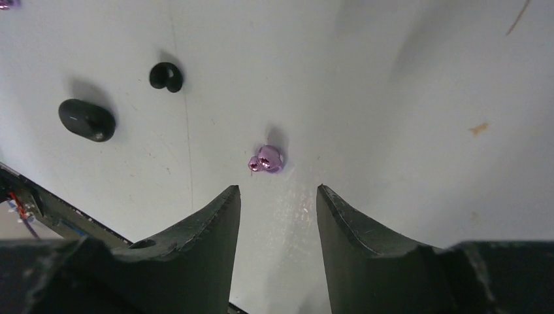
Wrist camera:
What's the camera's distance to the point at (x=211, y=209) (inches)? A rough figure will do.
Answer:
4in.
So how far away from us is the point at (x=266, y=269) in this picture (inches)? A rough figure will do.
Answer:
12in.
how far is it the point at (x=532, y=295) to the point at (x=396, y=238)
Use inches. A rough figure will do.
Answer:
2in.
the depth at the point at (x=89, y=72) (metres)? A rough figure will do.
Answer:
0.27m.
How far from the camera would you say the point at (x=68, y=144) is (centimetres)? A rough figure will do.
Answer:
36cm.
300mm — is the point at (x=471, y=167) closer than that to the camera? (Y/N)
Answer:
Y.
